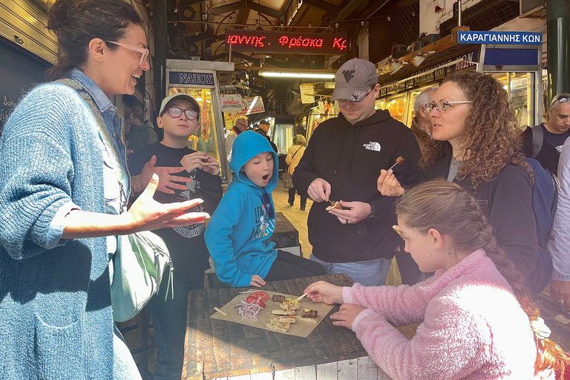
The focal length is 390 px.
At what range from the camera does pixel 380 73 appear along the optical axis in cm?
855

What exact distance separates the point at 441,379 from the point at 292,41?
26.0 ft

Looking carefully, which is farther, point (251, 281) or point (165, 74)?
point (165, 74)

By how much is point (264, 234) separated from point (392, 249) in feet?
2.63

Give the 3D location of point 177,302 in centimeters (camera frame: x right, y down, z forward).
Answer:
(-64, 67, 232)

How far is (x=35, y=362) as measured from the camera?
1.06m

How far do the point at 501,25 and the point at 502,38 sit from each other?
1.19 metres

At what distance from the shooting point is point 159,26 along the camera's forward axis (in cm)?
624

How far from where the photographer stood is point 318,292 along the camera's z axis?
1.71 m

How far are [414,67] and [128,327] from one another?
22.6 feet

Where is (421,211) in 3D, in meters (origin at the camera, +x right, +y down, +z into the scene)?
(0.50, 0.08, 1.43)

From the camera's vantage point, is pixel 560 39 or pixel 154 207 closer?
pixel 154 207

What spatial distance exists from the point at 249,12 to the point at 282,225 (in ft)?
34.4

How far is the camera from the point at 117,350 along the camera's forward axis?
130 centimetres

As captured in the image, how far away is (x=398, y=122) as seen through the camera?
8.24ft

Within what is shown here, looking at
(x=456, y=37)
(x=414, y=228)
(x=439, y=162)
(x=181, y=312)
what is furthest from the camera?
(x=456, y=37)

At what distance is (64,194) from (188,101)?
1.83 metres

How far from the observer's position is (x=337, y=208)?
2.17m

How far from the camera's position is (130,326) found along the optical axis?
3.17m

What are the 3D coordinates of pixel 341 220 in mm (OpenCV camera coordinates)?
(319, 175, 2209)

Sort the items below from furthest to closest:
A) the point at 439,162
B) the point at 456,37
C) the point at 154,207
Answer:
the point at 456,37, the point at 439,162, the point at 154,207

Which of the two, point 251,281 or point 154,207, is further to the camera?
point 251,281

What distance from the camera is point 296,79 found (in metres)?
18.4
